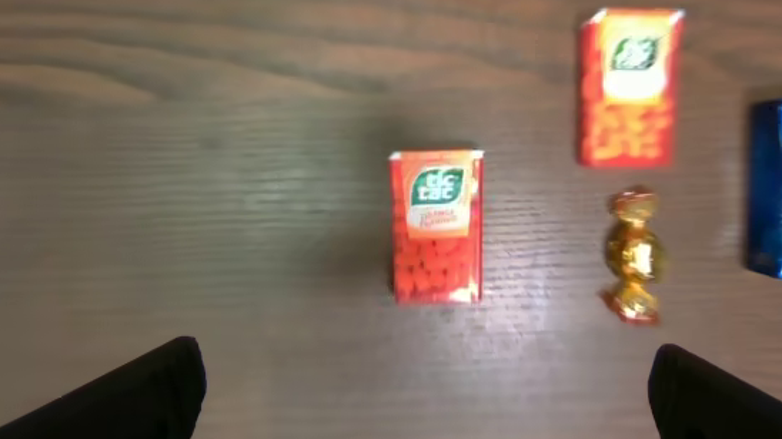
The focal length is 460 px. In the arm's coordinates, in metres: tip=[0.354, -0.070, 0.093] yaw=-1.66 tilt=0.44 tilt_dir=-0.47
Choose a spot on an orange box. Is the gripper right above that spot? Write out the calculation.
Orange box: at (437, 227)
Spot straight below the gripper: (392, 272)
Error right in the image ≈ 0.017 m
Error up in the image ≈ 0.019 m
Image right, in the arm's axes = (cos(yaw), sin(yaw)) = (cos(-1.66), sin(-1.66)) = (-0.089, -0.996)
Image up, in the arm's axes = (-sin(yaw), cos(yaw)) = (0.996, -0.089)
Move = error right × image right + error up × image up = 0.017 × (-0.089, -0.996) + 0.019 × (0.996, -0.089) = (0.017, -0.019) m
Target = tip + move = (0.354, -0.070) + (0.017, -0.019) = (0.371, -0.089) m
Distance to move = √(0.017² + (-0.019)²) = 0.025 m
Lined up (within 0.02 m)? 0.025 ≥ 0.02, so no
